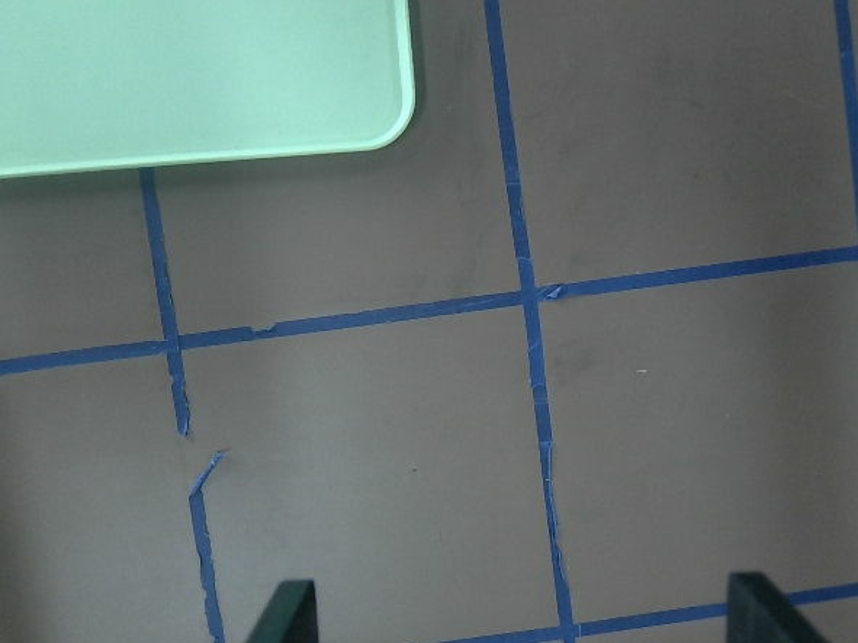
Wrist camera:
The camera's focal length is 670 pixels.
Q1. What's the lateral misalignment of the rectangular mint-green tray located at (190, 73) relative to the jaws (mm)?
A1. left by 196 millimetres

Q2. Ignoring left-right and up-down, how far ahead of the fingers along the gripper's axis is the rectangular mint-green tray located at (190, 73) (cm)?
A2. 30.2 centimetres

